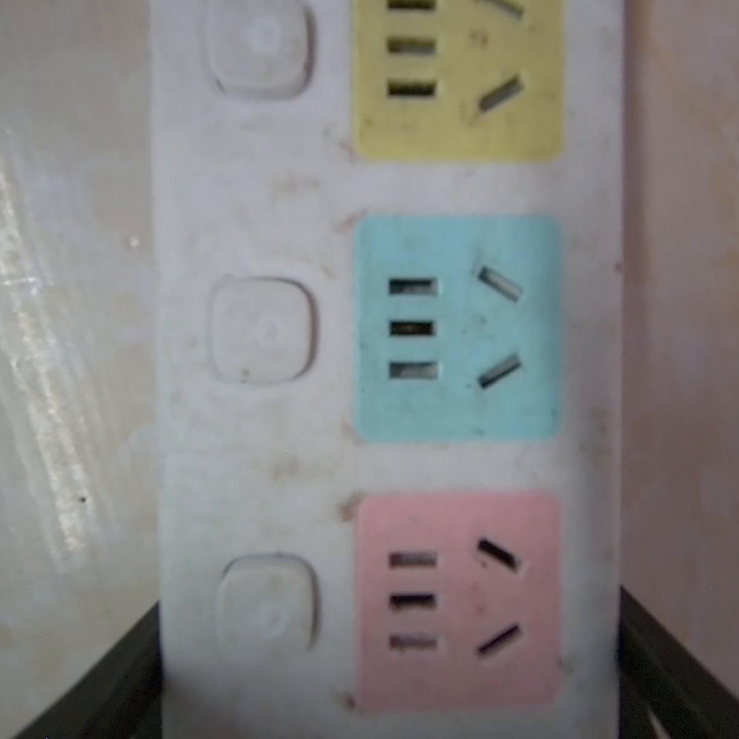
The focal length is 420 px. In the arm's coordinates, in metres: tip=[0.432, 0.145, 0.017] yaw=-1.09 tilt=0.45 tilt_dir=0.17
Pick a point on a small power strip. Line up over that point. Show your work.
Small power strip: at (387, 139)
Where the gripper would land: (383, 566)
Offset right in the image ~ -0.003 m
Offset up in the image ~ 0.084 m
Image right, in the arm's axes = (cos(yaw), sin(yaw)) = (cos(-1.09), sin(-1.09)) = (0.462, -0.887)
Image up, in the arm's axes = (-sin(yaw), cos(yaw)) = (0.887, 0.462)
Move = offset right * image right + offset up * image up = -0.003 * (0.462, -0.887) + 0.084 * (0.887, 0.462) = (0.073, 0.041) m
Goal = tip + move = (0.432, 0.145) + (0.073, 0.041) = (0.505, 0.186) m
Length of the move = sqrt(0.073**2 + 0.041**2) = 0.084 m
Lined up before moving (within 0.02 m)? 0.084 >= 0.02, so no
